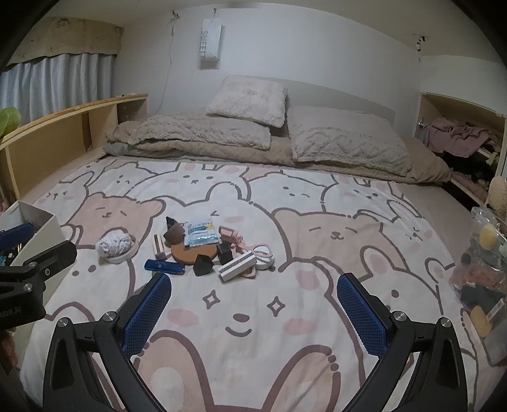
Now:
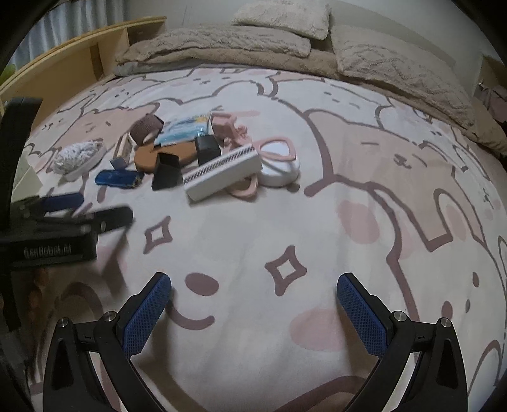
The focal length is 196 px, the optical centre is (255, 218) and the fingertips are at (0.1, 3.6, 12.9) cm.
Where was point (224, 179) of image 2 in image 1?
[239, 270]
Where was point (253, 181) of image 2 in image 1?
[253, 269]
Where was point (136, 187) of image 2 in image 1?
[183, 274]
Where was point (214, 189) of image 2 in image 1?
[234, 274]
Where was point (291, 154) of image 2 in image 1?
[270, 253]
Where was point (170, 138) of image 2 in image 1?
[195, 241]
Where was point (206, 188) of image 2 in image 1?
[231, 275]
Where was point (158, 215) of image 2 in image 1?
[207, 290]
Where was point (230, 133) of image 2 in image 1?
[234, 241]
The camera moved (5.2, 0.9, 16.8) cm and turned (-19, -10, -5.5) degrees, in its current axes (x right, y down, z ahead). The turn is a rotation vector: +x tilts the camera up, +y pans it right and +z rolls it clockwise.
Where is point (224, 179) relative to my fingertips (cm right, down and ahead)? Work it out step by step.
Same point in image 1: (239, 270)
Lens distortion: small
With the camera's turn undone = (239, 270) rotated by (19, 10, 5.5) degrees = (272, 204)
Parallax in x = 272 - 224 = 48 px
Pixels from centre = 272 - 255 = 17 px
Depth = (focal length × move right - pixels from centre × move ahead) / parallax = (196 × 5.2 - 17 × 16.8) / 48 = (1019.2 - 285.6) / 48 = 733.6 / 48 = 15.3 cm
Right of the camera = (x - centre x) × depth / focal length = (224 - 255) × 15.3 / 196 = -2.4 cm
Down from the camera = (y - centre y) × depth / focal length = (179 - 218) × 15.3 / 196 = -3.0 cm
From the fingertips = (right, down, depth) - fingertips = (-2.4, -3.0, 15.3) - (0.1, 3.6, 12.9) = (-2.5, -6.6, 2.4) cm
Between the fingers? no
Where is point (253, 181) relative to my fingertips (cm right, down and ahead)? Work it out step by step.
Same point in image 1: (253, 269)
Lens distortion: small
With the camera's turn undone = (253, 269) rotated by (19, 10, 5.5) degrees = (286, 204)
Parallax in x = 286 - 253 = 33 px
Pixels from centre = 286 - 255 = 31 px
Depth = (focal length × move right - pixels from centre × move ahead) / parallax = (196 × 5.2 - 31 × 16.8) / 33 = (1019.2 - 520.8) / 33 = 498.4 / 33 = 15.1 cm
Right of the camera = (x - centre x) × depth / focal length = (253 - 255) × 15.1 / 196 = -0.2 cm
Down from the camera = (y - centre y) × depth / focal length = (181 - 218) × 15.1 / 196 = -2.9 cm
From the fingertips = (right, down, depth) - fingertips = (-0.2, -2.9, 15.1) - (0.1, 3.6, 12.9) = (-0.3, -6.5, 2.2) cm
Between the fingers? no
